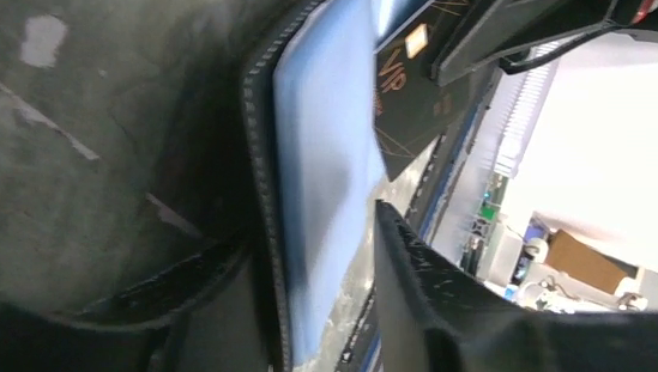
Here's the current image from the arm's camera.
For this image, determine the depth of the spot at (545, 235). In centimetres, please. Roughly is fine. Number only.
245

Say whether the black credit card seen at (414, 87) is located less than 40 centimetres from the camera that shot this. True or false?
true

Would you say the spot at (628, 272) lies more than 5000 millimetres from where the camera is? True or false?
false

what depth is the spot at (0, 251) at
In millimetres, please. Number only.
76

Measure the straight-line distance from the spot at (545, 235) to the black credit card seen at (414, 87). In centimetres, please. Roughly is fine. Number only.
250

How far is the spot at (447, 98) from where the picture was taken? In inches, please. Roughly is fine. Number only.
8

